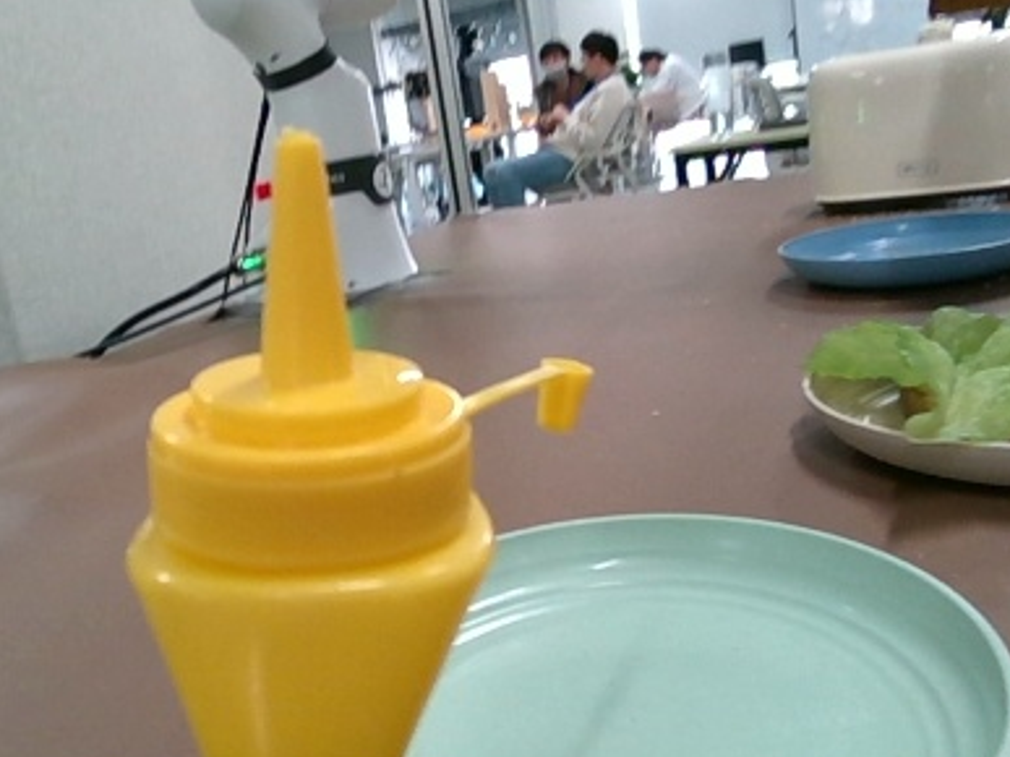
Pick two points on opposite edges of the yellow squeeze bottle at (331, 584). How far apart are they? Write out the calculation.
Real size ≈ 3.6 cm
Opposite edges: (152, 515), (453, 632)
Size in pixels = sqrt((453 - 152)^2 + (632 - 515)^2) = 323 px
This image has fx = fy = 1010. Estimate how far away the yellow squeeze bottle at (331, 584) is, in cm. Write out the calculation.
Distance from the camera = focal length * real size / size in pixels = 1010 * 3.6 / 323 = 11.3 cm
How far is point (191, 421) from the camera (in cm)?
11.2
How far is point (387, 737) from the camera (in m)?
0.112
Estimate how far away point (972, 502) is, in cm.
39.4
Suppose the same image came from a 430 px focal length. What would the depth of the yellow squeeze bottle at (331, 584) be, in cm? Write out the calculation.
Distance from the camera = focal length * real size / size in pixels = 430 * 3.6 / 323 = 4.8 cm
